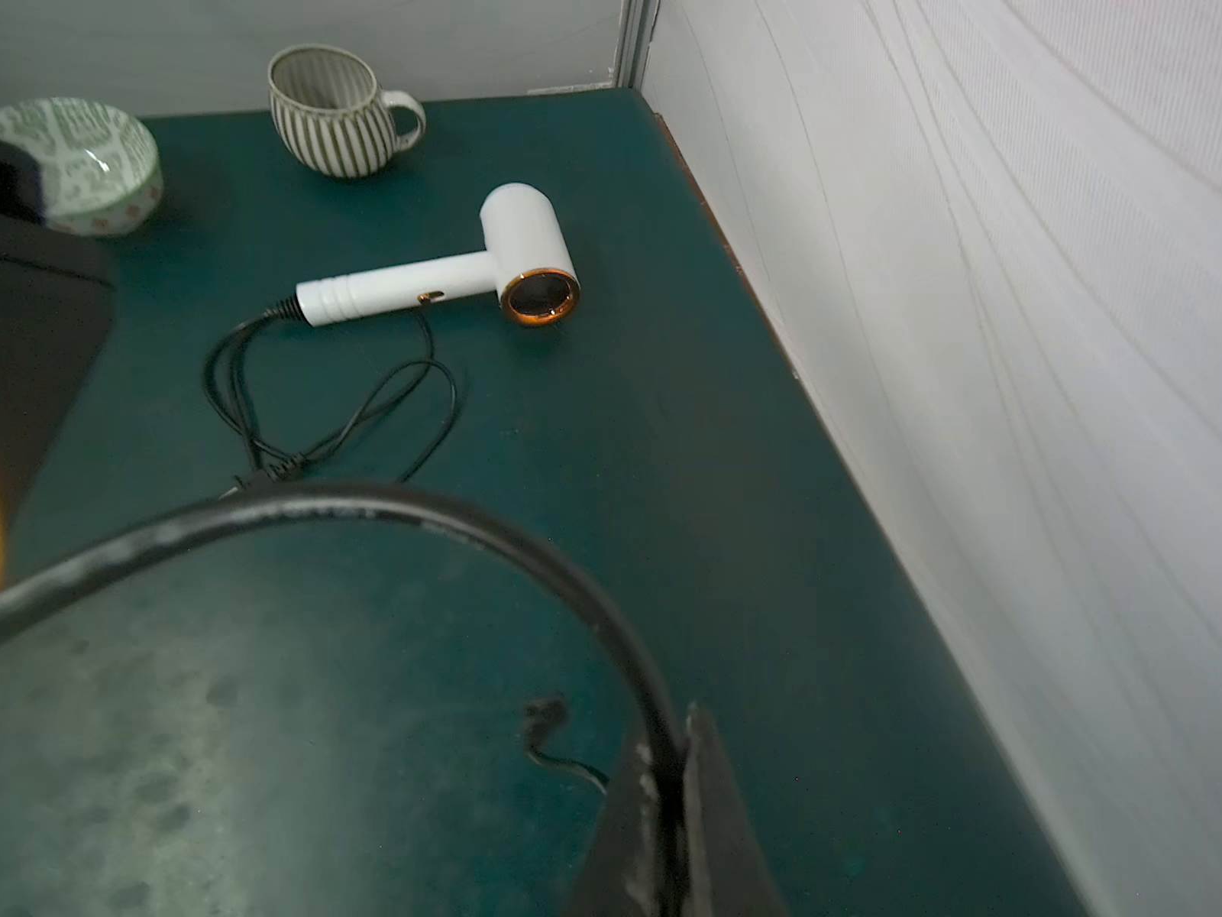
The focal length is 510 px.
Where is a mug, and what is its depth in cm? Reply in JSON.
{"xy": [332, 106], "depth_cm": 52.9}
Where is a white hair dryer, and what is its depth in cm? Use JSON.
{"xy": [525, 265], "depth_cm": 47.9}
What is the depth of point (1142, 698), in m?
0.38
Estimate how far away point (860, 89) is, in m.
0.45
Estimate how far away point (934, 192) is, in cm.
42.2
